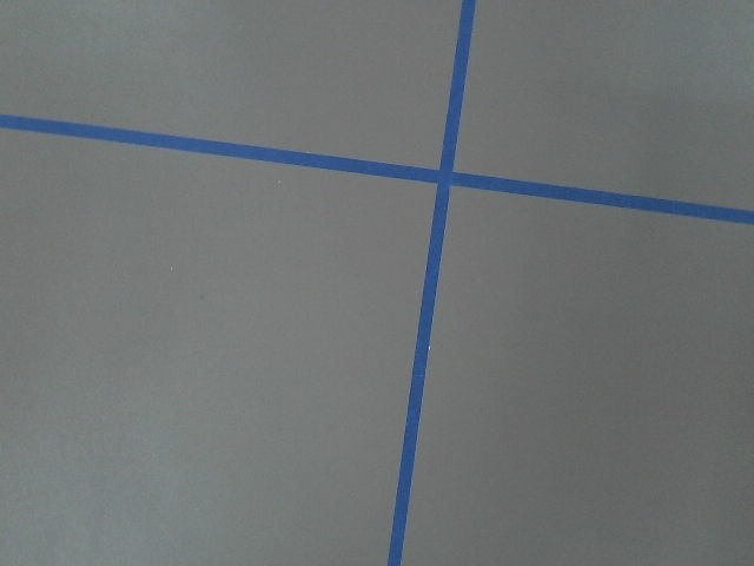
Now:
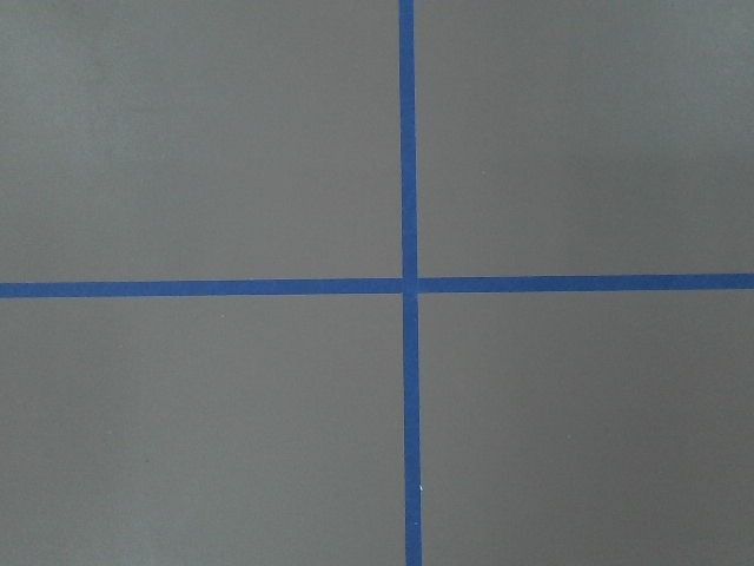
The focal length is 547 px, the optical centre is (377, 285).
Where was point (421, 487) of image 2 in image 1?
[429, 347]
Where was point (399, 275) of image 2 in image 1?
[437, 167]
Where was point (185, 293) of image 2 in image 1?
[249, 157]
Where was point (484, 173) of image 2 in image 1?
[526, 88]
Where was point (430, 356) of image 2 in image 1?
[453, 241]
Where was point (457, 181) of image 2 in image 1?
[501, 90]
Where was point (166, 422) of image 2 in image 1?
[222, 266]
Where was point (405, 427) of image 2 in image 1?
[423, 296]
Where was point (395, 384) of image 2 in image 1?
[420, 260]
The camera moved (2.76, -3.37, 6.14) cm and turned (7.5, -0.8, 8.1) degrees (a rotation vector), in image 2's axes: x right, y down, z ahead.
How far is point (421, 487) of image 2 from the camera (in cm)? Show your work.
In image 1: (429, 347)
Lens distortion: small
Corrected for the turn = (429, 347) rotated by (-7.5, 0.8, -8.1) degrees = (452, 412)
Shift in y = 412 − 487 = -75 px
Pixels from centre = 412 − 285 = 127 px
Depth = (focal length × move down − pixels from centre × move ahead) ÷ shift = (547 × (-3.37) − 127 × 6.14) ÷ (-75) = (-1843.39 − 779.78) ÷ (-75) = -2623.17 ÷ (-75) = 35.0 cm
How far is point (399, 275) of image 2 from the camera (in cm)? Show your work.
In image 1: (437, 167)
Lens distortion: small
Corrected for the turn = (437, 167) rotated by (-7.5, 0.8, -8.1) degrees = (432, 232)
Shift in y = 232 − 275 = -43 px
Pixels from centre = 232 − 285 = -53 px
Depth = (focal length × move down − pixels from centre × move ahead) ÷ shift = (547 × (-3.37) − (-53) × 6.14) ÷ (-43) = (-1843.39 − (-325.42)) ÷ (-43) = -1517.97 ÷ (-43) = 35.3 cm
